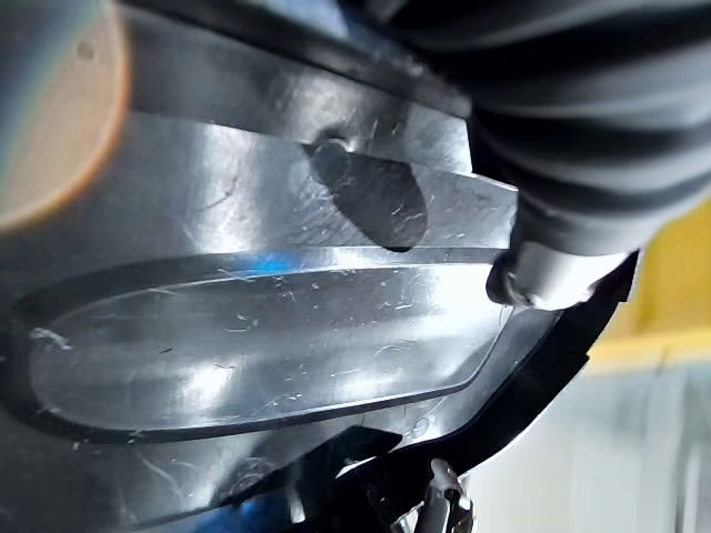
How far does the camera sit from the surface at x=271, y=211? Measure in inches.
3.3 inches or so.
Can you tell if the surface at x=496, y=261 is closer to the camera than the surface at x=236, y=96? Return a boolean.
False
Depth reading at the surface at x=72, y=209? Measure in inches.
I'd say 2.8 inches.
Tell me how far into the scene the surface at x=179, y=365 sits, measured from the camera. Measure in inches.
Close to 3.7 inches.
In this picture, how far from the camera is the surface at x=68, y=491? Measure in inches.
Estimated at 3.6 inches.
